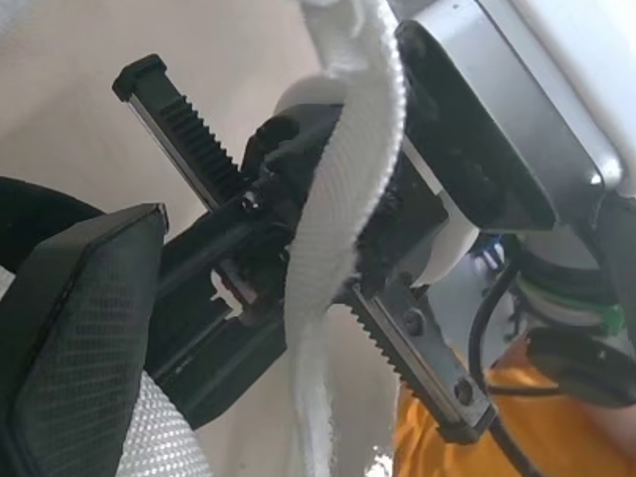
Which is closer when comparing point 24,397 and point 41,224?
point 24,397

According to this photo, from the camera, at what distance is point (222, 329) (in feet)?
0.43

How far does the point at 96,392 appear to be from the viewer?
0.237 feet

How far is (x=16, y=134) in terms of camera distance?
16.1 cm

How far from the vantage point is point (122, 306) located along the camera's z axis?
0.08 m

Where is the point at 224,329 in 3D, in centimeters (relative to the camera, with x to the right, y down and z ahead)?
(-2.0, 1.9, 13.2)

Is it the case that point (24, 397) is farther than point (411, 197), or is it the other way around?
point (411, 197)

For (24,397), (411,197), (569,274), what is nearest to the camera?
(24,397)

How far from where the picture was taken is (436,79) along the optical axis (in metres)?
0.10

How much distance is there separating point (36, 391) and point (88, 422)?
0.46 inches

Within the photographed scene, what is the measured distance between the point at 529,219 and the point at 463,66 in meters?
0.03

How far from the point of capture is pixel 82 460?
68 mm

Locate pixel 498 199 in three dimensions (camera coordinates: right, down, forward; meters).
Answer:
(0.031, -0.007, 0.107)

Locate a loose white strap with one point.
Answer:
(332, 148)

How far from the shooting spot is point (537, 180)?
0.10m

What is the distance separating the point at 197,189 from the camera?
14.9 centimetres

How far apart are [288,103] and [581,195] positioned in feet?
0.29

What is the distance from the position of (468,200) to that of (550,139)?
0.080 ft
